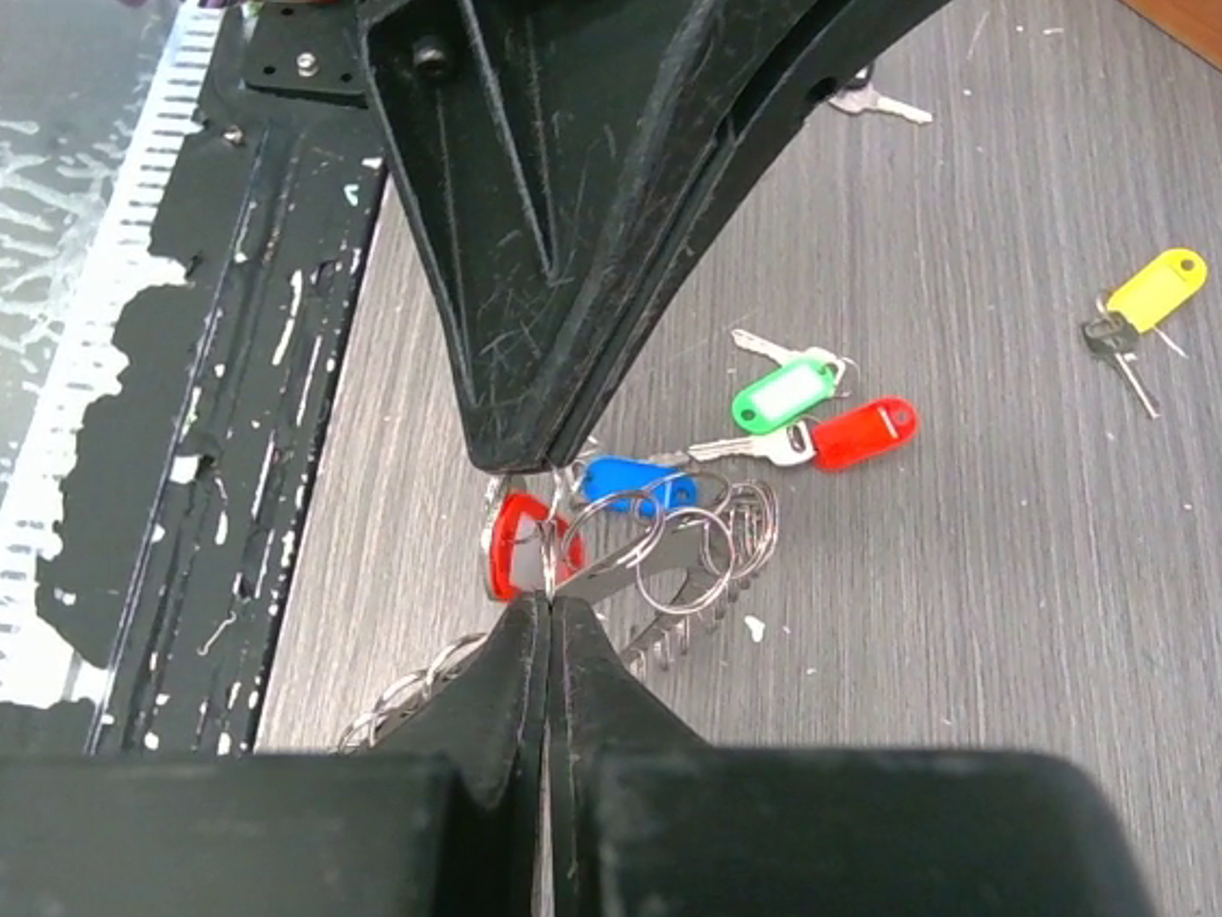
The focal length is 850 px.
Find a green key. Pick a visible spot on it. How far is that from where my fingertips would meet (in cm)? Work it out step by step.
Where the fingertips would meet: pixel (550, 614), depth ≈ 14.9 cm
Green key: pixel (770, 404), depth ≈ 37.2 cm
Forward = object depth - fingertip depth = 37.2 - 14.9 = 22.3 cm
Right of the fingertips ≈ 9.3 cm
Down from the fingertips ≈ -6.5 cm
Straight-line distance = sqrt(forward^2 + right^2 + down^2) = sqrt(22.3^2 + 9.3^2 + (-6.5)^2) = 25.0 cm
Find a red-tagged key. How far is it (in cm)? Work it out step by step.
Pixel: (874, 428)
Opposite edges: (817, 451), (916, 412)
Span in pixels = sqrt((916 - 817)^2 + (451 - 412)^2) = 106 px
Real span ≈ 4.6 cm
Depth = focal length * real span / span in pixels = 850 * 4.6 / 106 = 36.9 cm
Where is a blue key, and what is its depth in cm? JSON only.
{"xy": [609, 475], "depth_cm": 36.0}
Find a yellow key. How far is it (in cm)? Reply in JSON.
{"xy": [1177, 274], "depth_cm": 38.7}
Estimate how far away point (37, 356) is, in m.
0.383
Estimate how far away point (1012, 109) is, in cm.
43.3
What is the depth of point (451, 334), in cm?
15.5
